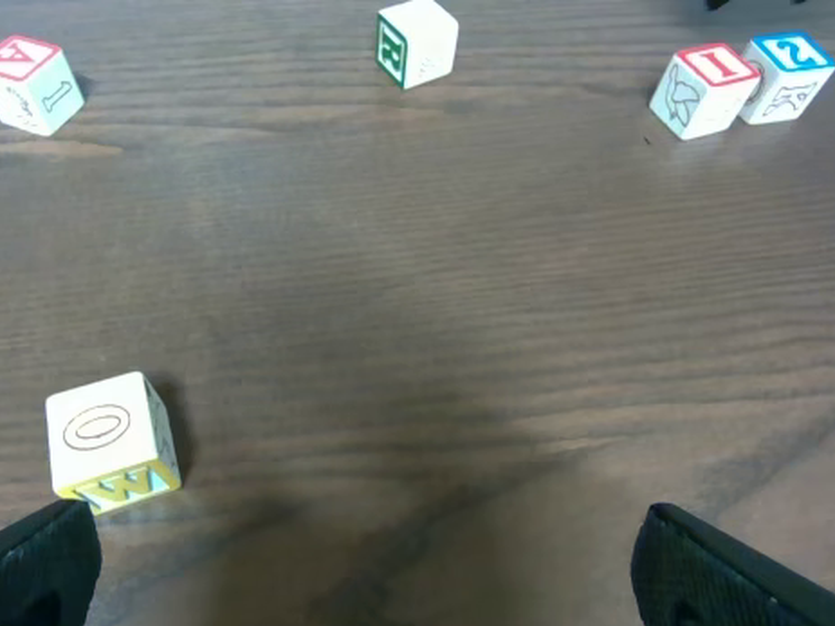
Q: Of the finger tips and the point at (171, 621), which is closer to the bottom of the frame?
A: the point at (171, 621)
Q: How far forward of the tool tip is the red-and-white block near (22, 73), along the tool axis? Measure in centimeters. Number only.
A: 21.4
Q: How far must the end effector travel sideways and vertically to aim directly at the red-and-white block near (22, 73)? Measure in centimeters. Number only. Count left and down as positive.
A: (+15.3, -6.0)
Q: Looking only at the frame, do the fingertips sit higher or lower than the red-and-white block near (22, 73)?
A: lower
